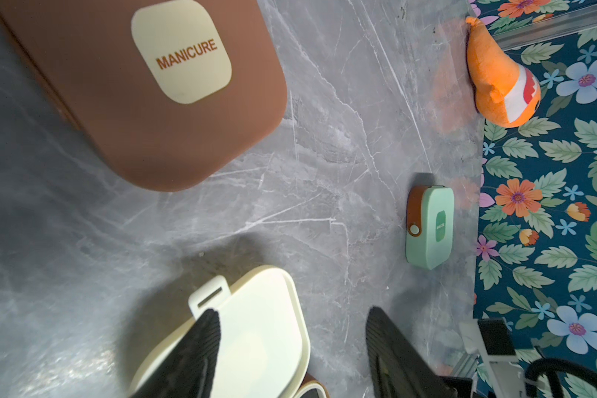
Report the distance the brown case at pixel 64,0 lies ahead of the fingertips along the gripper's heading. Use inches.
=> 1.8 inches
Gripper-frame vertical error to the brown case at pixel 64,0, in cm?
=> 10.1 centimetres up
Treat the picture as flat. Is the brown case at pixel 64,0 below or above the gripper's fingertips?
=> above
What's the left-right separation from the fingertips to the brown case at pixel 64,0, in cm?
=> 8.4 centimetres to the left
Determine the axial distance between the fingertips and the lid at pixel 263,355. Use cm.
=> 4.2 centimetres
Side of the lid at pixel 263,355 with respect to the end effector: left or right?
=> left
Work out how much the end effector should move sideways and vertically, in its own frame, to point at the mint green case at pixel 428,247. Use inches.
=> 6.9 inches to the right, 5.5 inches down
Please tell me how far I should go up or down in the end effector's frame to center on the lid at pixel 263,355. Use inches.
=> 3.7 inches down
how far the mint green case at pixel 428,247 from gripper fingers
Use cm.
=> 29.7 centimetres
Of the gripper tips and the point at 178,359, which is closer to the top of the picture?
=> the gripper tips
